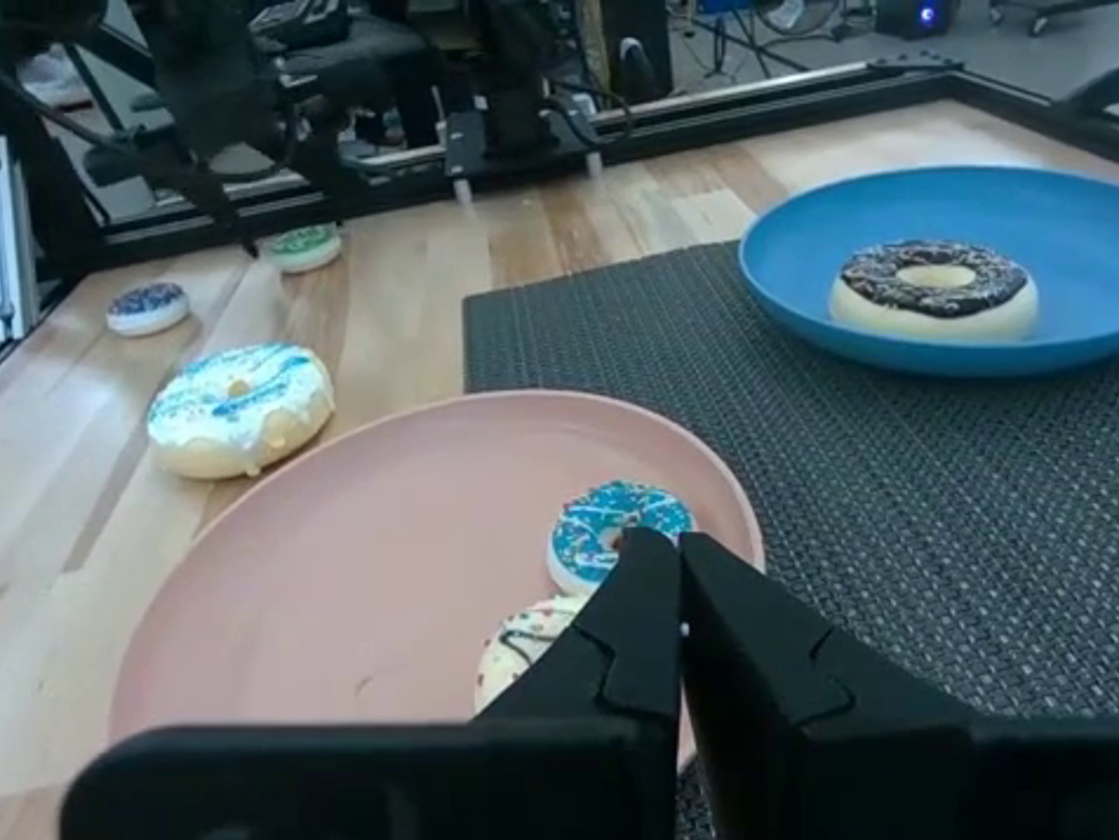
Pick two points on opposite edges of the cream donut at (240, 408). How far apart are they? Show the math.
Real span ≈ 7.8 cm
Opposite edges: (149, 435), (331, 390)
Span in the image = √((331 − 149)² + (435 − 390)²) = 187 px
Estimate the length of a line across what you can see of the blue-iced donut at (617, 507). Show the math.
Real span ≈ 4.6 cm
Opposite edges: (548, 566), (668, 493)
Span in the image = √((668 − 548)² + (566 − 493)²) = 140 px
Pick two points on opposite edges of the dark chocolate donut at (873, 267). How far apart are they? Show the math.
Real span ≈ 7.5 cm
Opposite edges: (840, 278), (1028, 278)
Span in the image = 1028 − 840 = 188 px
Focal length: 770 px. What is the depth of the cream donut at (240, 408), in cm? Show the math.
Depth = focal length × real span ÷ span in the image = 770 × 7.8 ÷ 187 = 32.1 cm
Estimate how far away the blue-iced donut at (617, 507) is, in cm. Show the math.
Depth = focal length × real span ÷ span in the image = 770 × 4.6 ÷ 140 = 25.3 cm
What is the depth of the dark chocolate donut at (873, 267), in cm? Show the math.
Depth = focal length × real span ÷ span in the image = 770 × 7.5 ÷ 188 = 30.7 cm
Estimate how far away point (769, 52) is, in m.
3.59
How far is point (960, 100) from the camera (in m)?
0.63
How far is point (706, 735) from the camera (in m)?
0.09
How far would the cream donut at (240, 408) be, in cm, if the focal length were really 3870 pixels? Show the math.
Depth = focal length × real span ÷ span in the image = 3870 × 7.8 ÷ 187 = 161.4 cm
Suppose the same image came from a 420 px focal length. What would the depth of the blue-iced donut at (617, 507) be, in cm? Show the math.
Depth = focal length × real span ÷ span in the image = 420 × 4.6 ÷ 140 = 13.8 cm
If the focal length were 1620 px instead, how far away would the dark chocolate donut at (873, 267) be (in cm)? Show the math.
Depth = focal length × real span ÷ span in the image = 1620 × 7.5 ÷ 188 = 64.6 cm
